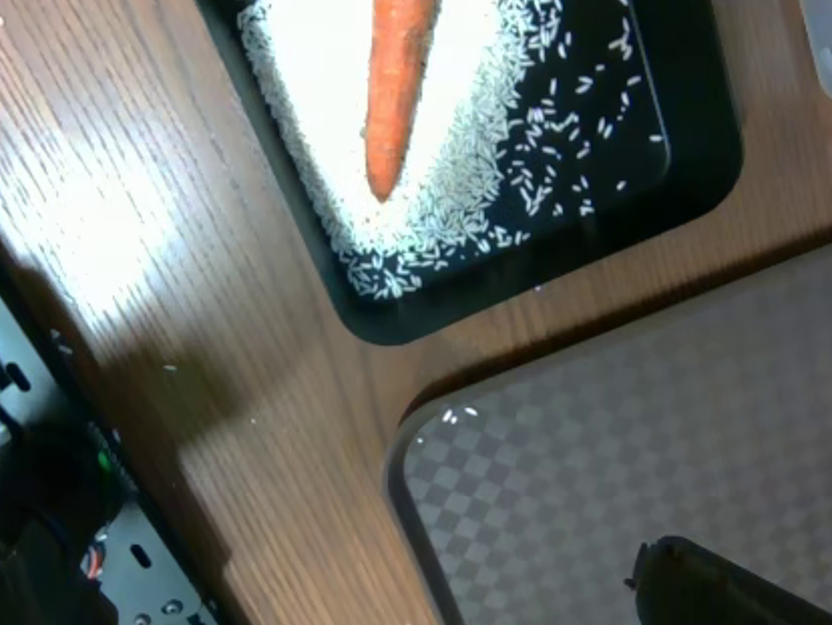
1. Robot, how far forward along the tool axis is the carrot from your fingertips in centimeters? Say it as you would aloud.
Twenty-three centimetres.
2. Q: in the gripper's frame, how should the end effector translate to align with the carrot in centimeters? Say it as you would aloud.
Right: three centimetres / up: five centimetres.
